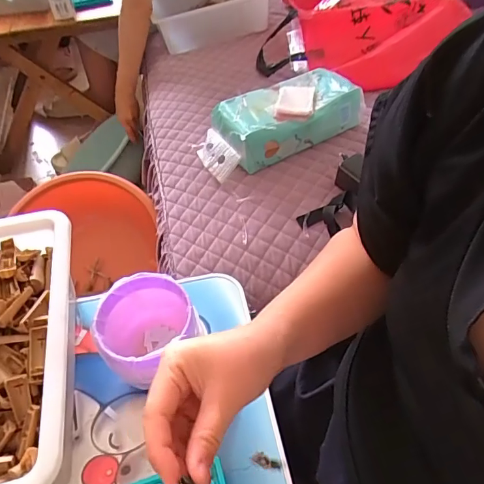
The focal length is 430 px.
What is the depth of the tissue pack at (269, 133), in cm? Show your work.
Opposite edges: (226, 143), (355, 84)
True size ≈ 28.6 cm
Size in the image = √((355 - 226)² + (143 - 84)²) = 142 px
Distance from the camera = focal length · true size / size in the image = 430 · 28.6 / 142 = 86.6 cm
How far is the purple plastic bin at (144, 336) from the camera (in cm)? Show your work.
Opposite edges: (105, 363), (183, 287)
True size ≈ 12.8 cm
Size in the image = √((183 - 105)² + (363 - 287)²) = 109 px
Distance from the camera = focal length · true size / size in the image = 430 · 12.8 / 109 = 50.5 cm
